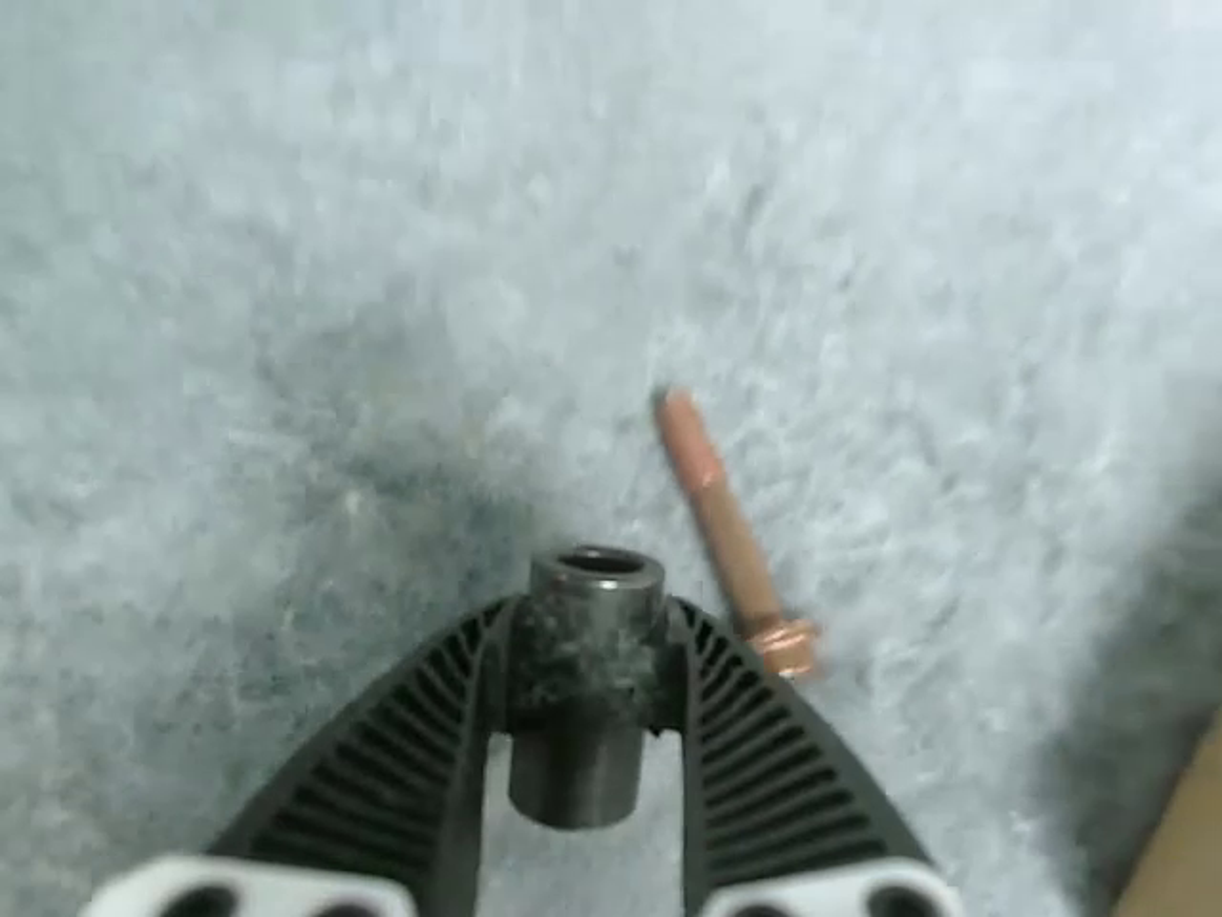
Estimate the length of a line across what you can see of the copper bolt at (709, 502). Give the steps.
Real size: about 7.1 cm
Edges: (657, 404), (801, 674)
Apparent size = sqrt((801 - 657)^2 + (674 - 404)^2) = 306 px
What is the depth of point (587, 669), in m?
0.11
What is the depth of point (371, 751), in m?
0.09
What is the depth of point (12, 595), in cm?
18.3
